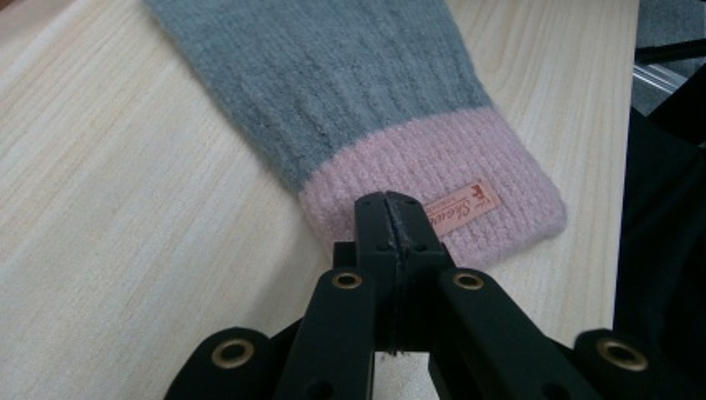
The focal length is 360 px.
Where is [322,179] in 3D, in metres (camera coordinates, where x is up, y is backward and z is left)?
(0.006, -0.109, 0.009)

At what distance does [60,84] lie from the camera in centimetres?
12.3

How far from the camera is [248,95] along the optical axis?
5.00 inches

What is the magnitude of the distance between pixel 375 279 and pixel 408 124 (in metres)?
0.066

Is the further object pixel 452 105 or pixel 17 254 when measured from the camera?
pixel 452 105

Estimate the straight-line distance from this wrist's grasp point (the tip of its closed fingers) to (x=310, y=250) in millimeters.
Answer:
25

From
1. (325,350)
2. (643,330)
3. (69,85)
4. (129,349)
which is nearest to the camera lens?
(325,350)

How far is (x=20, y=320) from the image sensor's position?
0.322 ft

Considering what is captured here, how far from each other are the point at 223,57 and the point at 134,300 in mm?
89

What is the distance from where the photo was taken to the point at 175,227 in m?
0.114

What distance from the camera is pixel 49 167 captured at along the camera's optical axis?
113mm

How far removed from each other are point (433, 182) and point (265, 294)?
62mm

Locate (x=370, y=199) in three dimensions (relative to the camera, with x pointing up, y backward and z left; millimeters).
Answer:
(0, -99, -5)

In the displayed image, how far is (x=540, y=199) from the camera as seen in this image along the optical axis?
121 millimetres

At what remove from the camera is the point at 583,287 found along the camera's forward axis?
0.133m

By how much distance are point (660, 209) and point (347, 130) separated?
0.262m

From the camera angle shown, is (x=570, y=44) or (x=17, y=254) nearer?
(x=17, y=254)

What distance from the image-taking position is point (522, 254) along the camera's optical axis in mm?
133

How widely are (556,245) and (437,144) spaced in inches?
2.48

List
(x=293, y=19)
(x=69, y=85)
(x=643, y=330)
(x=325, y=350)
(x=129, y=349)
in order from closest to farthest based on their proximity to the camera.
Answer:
(x=325, y=350) → (x=129, y=349) → (x=69, y=85) → (x=293, y=19) → (x=643, y=330)

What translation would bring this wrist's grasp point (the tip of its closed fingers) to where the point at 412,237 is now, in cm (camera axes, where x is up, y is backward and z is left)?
(-0.1, 3.2, -0.4)

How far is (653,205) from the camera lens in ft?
0.839

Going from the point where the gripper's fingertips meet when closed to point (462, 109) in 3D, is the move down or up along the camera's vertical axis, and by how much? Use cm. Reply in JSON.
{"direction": "up", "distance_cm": 4.2}

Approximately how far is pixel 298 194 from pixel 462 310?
7.5 centimetres

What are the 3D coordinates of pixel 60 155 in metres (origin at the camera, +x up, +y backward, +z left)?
(0.014, -0.115, 0.094)

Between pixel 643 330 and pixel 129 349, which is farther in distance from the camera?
pixel 643 330

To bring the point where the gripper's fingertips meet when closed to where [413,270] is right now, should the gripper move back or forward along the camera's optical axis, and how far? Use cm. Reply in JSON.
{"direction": "back", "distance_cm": 3.7}
